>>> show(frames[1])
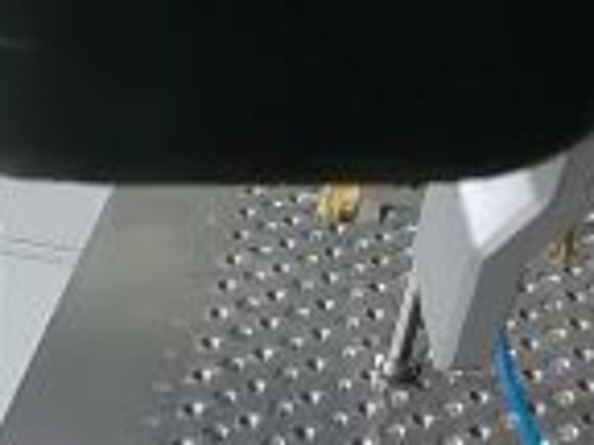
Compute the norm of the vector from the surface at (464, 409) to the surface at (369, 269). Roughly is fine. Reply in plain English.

Close to 0.09 metres.

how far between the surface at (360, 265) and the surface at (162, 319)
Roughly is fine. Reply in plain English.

About 0.10 metres, straight-line.

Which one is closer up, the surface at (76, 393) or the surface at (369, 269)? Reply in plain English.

Going with the surface at (76, 393).

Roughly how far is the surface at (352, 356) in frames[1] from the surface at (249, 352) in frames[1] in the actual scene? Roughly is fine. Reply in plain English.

approx 0.04 metres

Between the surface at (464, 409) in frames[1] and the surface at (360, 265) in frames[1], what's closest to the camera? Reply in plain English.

The nearer one is the surface at (464, 409) in frames[1].

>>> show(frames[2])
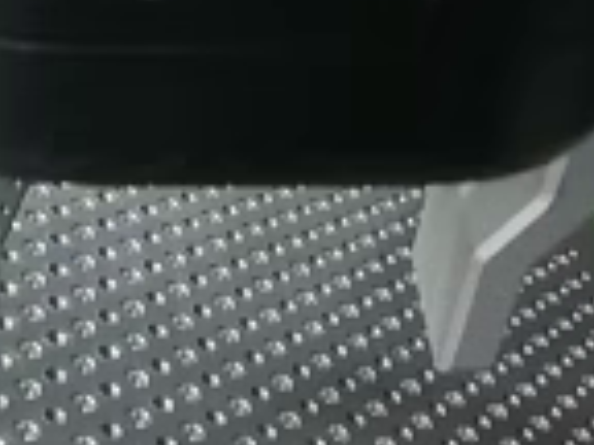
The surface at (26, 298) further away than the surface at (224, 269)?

No.

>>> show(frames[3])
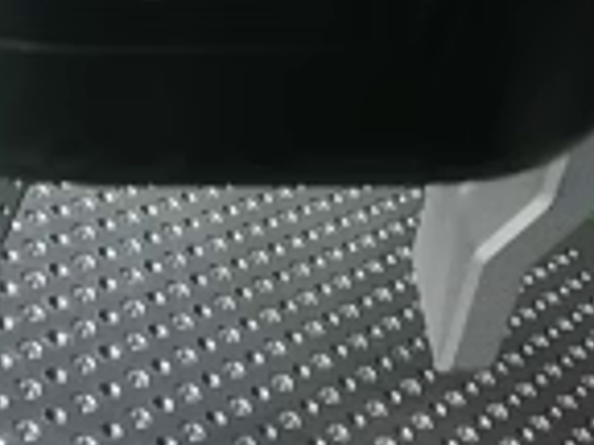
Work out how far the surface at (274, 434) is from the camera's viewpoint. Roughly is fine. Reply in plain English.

Roughly 0.45 metres from the viewpoint.

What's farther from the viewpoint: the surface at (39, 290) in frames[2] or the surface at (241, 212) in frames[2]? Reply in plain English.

The surface at (241, 212) in frames[2], by depth.

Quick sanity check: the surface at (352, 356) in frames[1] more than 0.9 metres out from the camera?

No.

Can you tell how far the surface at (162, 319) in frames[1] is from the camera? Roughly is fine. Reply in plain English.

Roughly 0.49 metres from the viewpoint.

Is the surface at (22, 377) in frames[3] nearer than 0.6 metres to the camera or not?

Yes.

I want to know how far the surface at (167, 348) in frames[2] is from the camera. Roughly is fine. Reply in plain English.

Estimated at 0.47 metres.

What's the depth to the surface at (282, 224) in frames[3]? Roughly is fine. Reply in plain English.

The surface at (282, 224) in frames[3] sits about 0.57 metres away.

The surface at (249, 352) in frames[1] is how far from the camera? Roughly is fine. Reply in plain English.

Roughly 0.48 metres from the viewpoint.

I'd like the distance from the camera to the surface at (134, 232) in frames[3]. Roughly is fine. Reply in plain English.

Around 0.52 metres.

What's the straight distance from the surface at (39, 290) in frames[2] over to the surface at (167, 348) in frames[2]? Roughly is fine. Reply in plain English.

I get 0.05 metres.

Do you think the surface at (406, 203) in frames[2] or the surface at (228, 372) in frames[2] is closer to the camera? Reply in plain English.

The surface at (228, 372) in frames[2].

